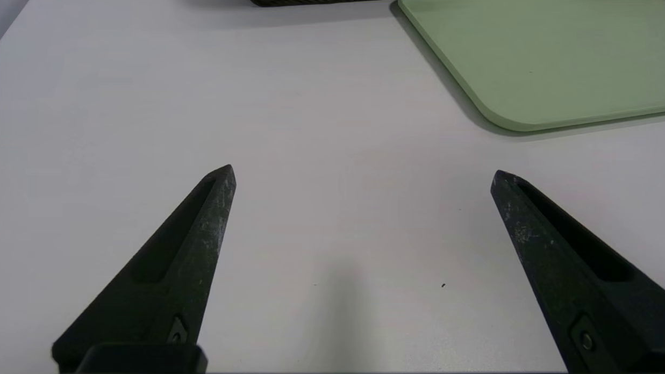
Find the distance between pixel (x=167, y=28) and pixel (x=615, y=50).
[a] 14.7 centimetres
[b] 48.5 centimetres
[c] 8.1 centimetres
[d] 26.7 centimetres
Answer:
[b] 48.5 centimetres
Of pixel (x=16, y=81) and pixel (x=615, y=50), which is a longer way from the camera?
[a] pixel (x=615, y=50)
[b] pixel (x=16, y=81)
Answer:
[a] pixel (x=615, y=50)
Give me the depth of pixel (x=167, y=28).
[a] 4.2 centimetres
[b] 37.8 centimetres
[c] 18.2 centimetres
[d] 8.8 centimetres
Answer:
[b] 37.8 centimetres
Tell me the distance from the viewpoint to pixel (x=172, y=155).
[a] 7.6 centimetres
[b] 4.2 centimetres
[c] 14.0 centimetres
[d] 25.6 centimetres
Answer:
[d] 25.6 centimetres
